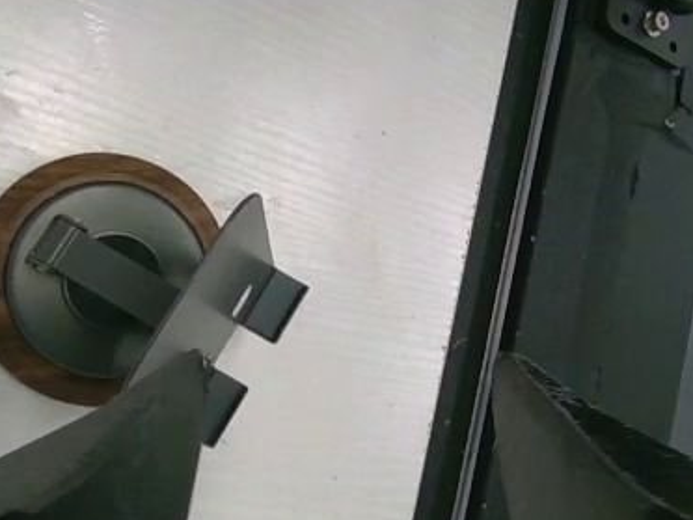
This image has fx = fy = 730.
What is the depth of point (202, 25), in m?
0.29
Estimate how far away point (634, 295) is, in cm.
40.9
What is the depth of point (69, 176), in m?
0.26
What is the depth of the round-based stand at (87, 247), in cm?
26.2
